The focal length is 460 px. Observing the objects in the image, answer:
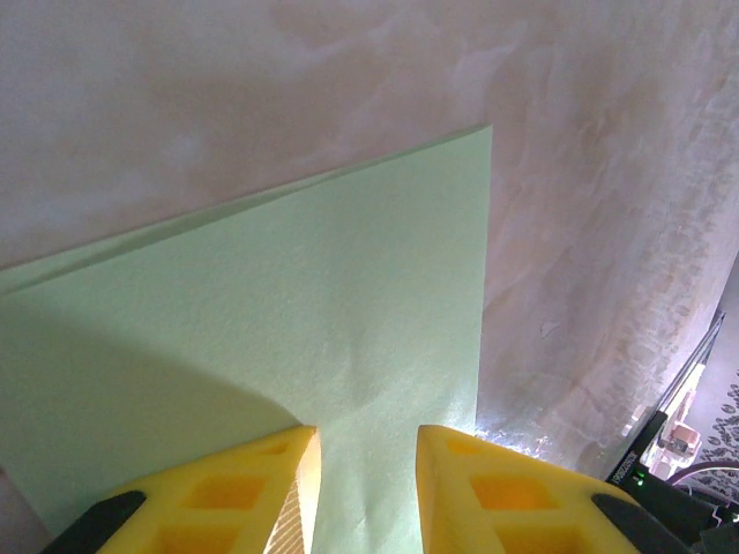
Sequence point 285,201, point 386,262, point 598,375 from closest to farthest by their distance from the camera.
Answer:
point 285,201
point 386,262
point 598,375

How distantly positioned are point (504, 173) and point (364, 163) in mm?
47

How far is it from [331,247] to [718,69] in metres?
0.228

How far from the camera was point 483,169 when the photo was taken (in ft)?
0.337

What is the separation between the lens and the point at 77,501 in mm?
63

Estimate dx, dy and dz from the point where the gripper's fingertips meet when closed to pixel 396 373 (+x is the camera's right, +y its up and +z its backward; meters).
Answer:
(0.007, 0.013, -0.012)

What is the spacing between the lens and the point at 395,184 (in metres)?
0.085

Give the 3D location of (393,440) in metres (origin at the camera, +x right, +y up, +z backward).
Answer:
(0.008, -0.040, -0.115)

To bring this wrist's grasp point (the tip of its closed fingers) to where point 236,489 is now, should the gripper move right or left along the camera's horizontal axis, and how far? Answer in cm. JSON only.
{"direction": "left", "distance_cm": 2.1}

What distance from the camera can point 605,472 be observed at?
35.5cm

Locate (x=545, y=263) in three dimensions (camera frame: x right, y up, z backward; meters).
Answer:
(0.058, 0.005, -0.144)

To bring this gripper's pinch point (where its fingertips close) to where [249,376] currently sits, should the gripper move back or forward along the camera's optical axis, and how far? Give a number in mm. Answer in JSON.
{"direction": "back", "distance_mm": 18}

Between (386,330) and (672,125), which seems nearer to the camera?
(386,330)

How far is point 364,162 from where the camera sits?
0.078 m

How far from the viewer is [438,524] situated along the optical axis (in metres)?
0.069

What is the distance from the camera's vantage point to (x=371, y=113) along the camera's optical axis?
2.96 inches

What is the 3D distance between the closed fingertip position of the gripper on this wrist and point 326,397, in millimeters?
14

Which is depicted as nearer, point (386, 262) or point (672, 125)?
point (386, 262)

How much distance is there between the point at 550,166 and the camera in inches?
4.91

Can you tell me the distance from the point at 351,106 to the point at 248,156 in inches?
0.78

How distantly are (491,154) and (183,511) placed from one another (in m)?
0.091

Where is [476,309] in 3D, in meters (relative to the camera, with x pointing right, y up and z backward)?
(0.031, -0.008, -0.121)

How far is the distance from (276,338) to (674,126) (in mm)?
198

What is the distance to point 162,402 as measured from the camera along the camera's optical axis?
67 mm

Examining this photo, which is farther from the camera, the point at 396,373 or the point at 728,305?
the point at 728,305

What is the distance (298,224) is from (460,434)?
0.049m

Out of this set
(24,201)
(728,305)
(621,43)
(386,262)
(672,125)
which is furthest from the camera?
(728,305)
